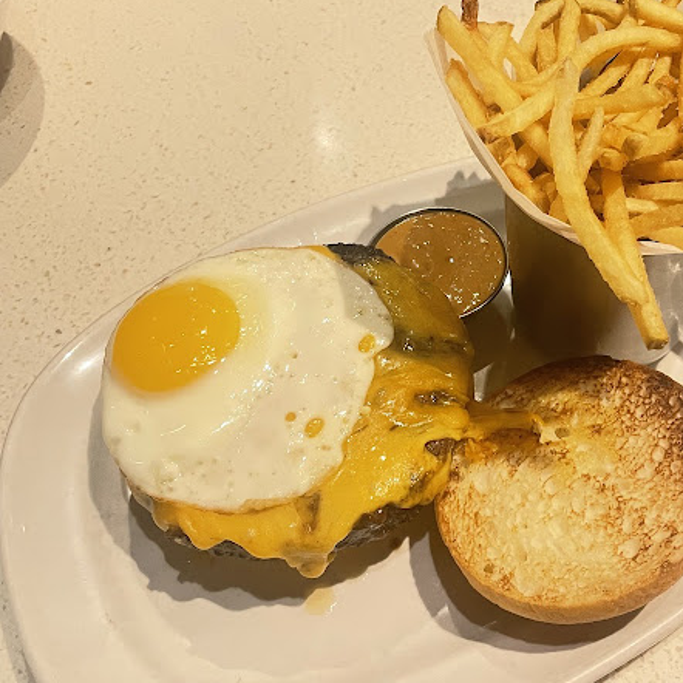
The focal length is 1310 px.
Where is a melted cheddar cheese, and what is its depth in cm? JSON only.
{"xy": [374, 442], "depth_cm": 44.5}
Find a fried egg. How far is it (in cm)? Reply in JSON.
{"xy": [241, 377], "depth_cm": 45.0}
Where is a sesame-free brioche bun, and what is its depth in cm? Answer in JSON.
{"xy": [587, 493], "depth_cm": 45.7}
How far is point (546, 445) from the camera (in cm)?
46.8
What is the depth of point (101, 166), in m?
0.62
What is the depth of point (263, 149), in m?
0.63
